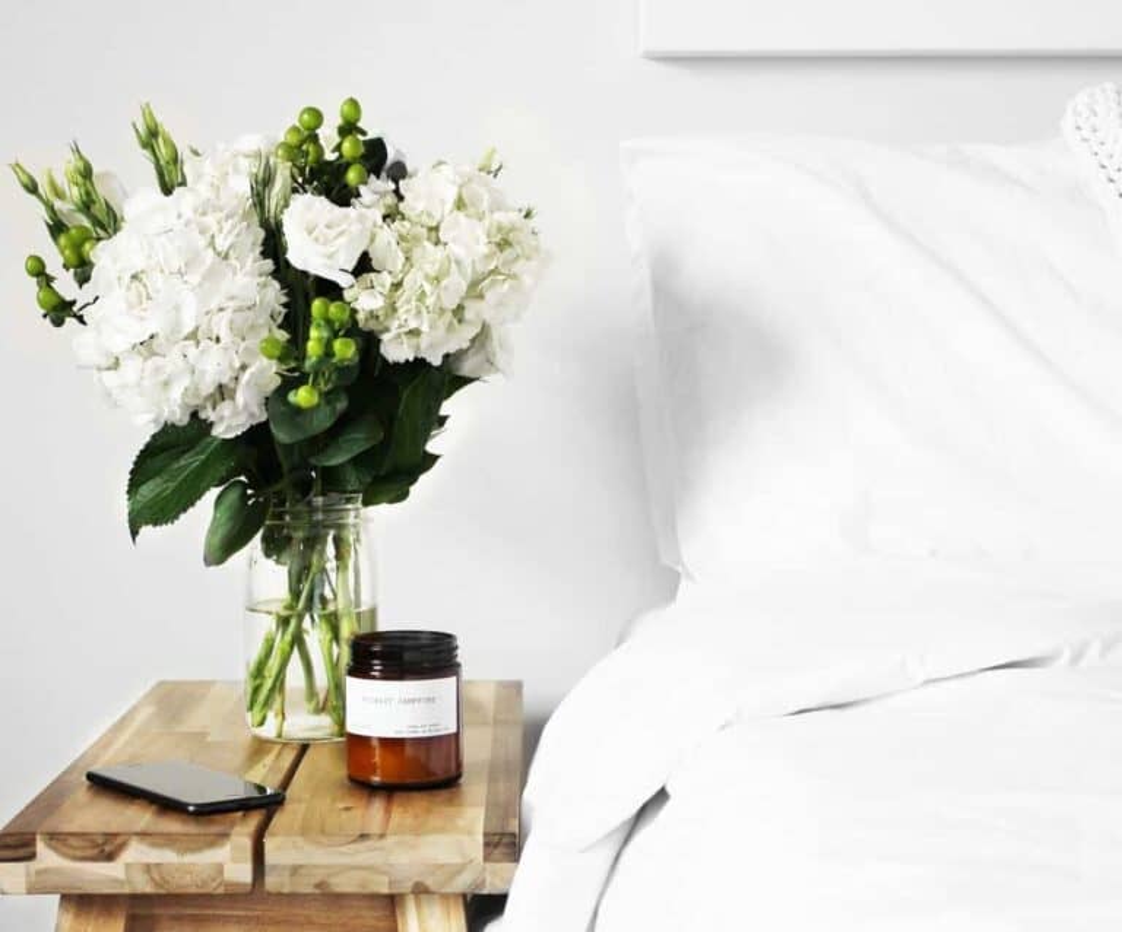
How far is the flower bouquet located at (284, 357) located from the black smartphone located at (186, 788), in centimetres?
28.2 cm
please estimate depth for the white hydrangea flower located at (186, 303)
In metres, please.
1.508 m
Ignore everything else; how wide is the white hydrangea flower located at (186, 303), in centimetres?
12.8 cm
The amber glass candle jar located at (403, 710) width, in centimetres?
7.3 cm
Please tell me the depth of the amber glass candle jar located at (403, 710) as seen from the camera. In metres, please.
1.528 m
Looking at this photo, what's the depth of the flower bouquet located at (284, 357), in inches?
60.6 in
